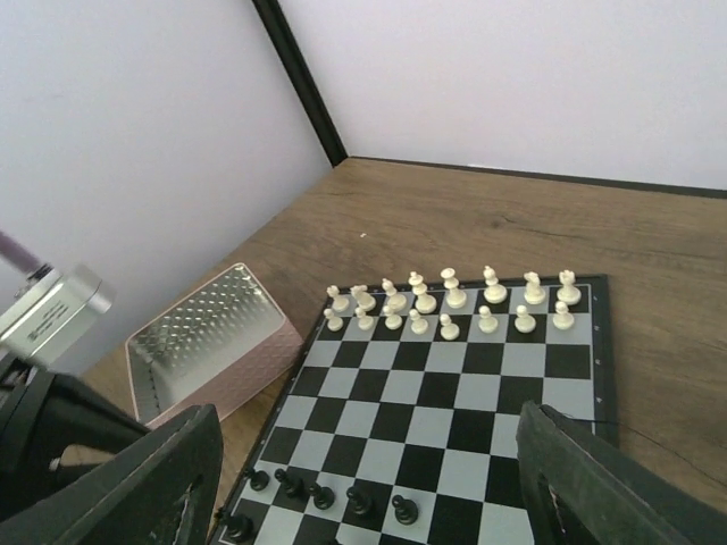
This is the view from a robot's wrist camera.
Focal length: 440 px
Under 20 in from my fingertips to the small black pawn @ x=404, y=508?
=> Yes.
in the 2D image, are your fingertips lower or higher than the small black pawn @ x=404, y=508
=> Higher.
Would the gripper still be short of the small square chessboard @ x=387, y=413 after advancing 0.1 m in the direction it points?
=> Yes.
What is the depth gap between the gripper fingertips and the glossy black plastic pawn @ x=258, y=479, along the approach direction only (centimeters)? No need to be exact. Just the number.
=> 18
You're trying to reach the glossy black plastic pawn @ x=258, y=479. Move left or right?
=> left
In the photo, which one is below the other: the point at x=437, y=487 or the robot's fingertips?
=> The point at x=437, y=487.
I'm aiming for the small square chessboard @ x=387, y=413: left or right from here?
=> right
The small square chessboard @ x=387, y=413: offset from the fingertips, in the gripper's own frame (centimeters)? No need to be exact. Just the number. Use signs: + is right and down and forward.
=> [2, 18, 20]
